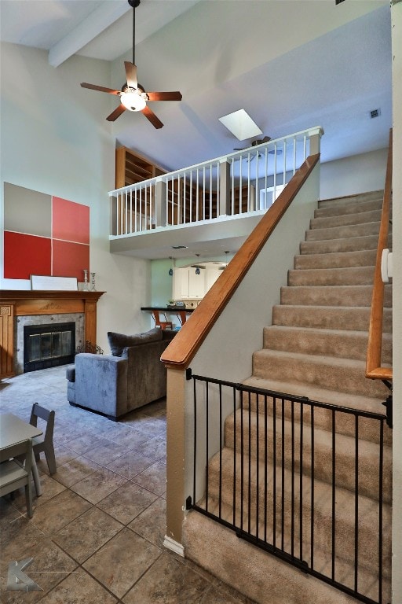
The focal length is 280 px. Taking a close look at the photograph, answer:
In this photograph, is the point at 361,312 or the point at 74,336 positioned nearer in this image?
the point at 361,312

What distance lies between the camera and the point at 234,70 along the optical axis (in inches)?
175

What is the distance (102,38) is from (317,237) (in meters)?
5.68

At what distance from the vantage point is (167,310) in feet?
25.0

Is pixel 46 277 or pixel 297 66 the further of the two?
pixel 46 277

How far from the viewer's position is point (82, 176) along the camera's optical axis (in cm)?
598

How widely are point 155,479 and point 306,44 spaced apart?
5.43 metres

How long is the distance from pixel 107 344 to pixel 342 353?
563 cm

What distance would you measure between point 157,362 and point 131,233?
12.2ft

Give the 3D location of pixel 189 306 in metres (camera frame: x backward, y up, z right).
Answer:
(-8.33, -0.13, -0.34)

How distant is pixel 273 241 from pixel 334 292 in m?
0.73

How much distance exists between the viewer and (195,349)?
61.9 inches

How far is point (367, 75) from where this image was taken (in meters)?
4.11

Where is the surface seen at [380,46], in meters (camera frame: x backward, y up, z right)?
(-3.67, 3.35, 2.35)

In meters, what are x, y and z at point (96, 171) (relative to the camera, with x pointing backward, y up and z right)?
(-6.30, 2.92, -2.34)

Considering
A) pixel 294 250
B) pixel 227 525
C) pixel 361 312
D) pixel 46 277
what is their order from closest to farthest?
pixel 227 525, pixel 361 312, pixel 294 250, pixel 46 277

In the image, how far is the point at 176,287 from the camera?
26.1 feet

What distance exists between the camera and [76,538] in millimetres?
1592

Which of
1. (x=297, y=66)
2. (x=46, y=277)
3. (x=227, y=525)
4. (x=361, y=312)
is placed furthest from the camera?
(x=46, y=277)

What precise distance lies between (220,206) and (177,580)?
4966mm

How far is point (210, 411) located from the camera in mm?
1734

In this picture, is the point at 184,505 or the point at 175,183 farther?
the point at 175,183

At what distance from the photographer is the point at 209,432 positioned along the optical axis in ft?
5.62
